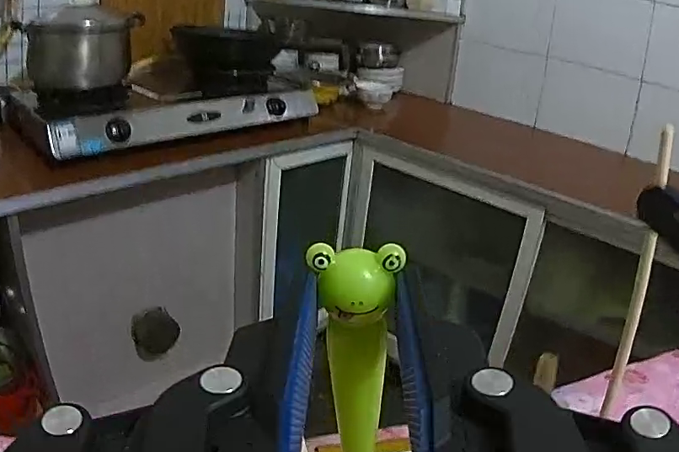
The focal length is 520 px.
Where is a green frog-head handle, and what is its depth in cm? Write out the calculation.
Location: (356, 282)
Opposite edges: (355, 326), (356, 247)
Size in the image = sqrt((356 - 355)**2 + (326 - 247)**2) = 79 px
Actual size ~ 1.8 cm
Depth = focal length * actual size / size in the image = 520 * 1.8 / 79 = 11.8 cm
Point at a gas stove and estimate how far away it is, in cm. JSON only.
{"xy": [160, 108], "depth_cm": 101.7}
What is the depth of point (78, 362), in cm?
96.6
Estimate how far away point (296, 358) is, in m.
0.083
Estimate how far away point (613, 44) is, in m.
1.442
